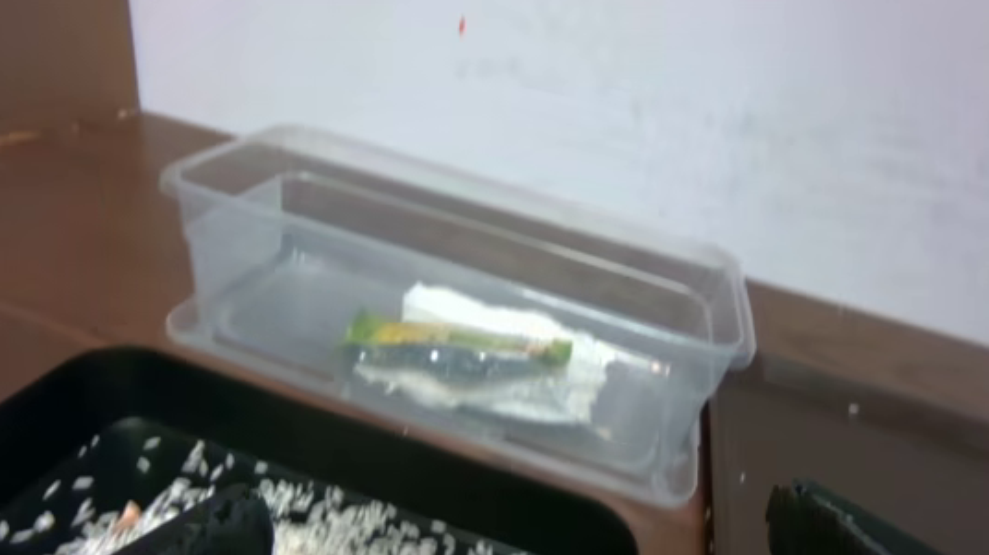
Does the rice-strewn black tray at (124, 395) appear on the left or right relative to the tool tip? Left
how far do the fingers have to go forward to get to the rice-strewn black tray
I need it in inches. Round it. About 7 inches
